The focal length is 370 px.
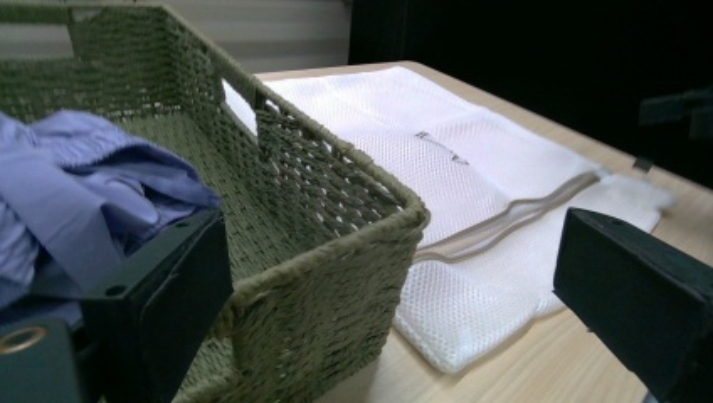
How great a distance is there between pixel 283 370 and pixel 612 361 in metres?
0.230

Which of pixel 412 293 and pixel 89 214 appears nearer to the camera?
pixel 89 214

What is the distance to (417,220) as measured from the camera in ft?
0.490

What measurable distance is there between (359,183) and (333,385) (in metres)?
0.116

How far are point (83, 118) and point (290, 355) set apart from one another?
0.227 m

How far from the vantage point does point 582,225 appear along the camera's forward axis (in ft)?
0.276

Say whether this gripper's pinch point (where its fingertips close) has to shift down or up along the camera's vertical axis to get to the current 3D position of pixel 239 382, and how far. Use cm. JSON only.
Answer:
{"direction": "down", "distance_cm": 6.2}

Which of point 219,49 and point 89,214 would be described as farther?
point 219,49

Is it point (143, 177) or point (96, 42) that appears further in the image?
point (96, 42)

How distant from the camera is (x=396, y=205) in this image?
0.162 meters

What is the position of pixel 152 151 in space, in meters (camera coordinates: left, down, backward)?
(0.144, -0.035, -0.255)

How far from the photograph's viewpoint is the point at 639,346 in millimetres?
68

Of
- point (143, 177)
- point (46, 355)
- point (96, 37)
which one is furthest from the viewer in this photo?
point (96, 37)

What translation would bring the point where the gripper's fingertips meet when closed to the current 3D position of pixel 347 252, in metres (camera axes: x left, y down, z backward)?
(0.013, 0.011, -0.016)

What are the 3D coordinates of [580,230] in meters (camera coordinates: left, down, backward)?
(-0.052, 0.007, -0.085)

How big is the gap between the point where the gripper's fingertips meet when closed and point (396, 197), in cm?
4.9

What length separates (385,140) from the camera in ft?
1.317

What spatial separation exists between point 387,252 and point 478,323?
132 mm

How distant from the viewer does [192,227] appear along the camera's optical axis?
0.255 feet

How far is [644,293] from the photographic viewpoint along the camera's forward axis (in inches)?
2.63

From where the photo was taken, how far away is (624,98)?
30.05 inches

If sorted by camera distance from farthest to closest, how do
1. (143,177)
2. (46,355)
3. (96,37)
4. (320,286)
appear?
(96,37), (143,177), (320,286), (46,355)

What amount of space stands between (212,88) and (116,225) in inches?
7.45

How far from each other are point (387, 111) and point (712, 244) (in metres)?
0.394

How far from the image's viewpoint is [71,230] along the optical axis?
15.0cm

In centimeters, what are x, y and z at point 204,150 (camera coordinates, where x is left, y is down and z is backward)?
(15.4, -5.2, -36.9)

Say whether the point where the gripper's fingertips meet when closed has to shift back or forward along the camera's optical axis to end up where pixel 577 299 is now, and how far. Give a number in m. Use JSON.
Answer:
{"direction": "back", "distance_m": 0.027}
